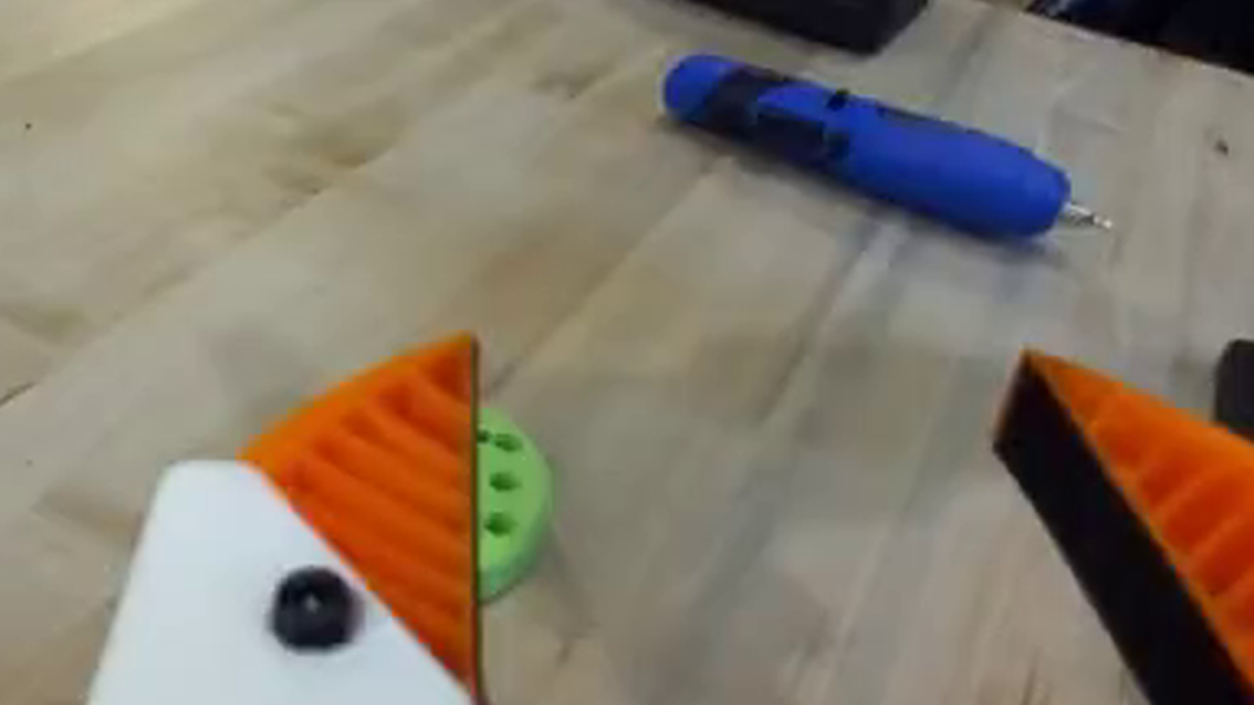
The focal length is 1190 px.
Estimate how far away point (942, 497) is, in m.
0.431
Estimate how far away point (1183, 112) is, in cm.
75.7
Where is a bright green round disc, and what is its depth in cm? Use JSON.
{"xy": [517, 494], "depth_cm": 37.5}
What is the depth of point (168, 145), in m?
0.567
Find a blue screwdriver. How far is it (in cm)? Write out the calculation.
Pixel: (922, 164)
Opposite edges: (669, 79), (1109, 226)
Apparent size = √((1109 − 669)² + (226 − 79)²) = 464 px
Actual size ≈ 24.0 cm
Depth = focal length × actual size / apparent size = 1190 × 24.0 / 464 = 61.6 cm
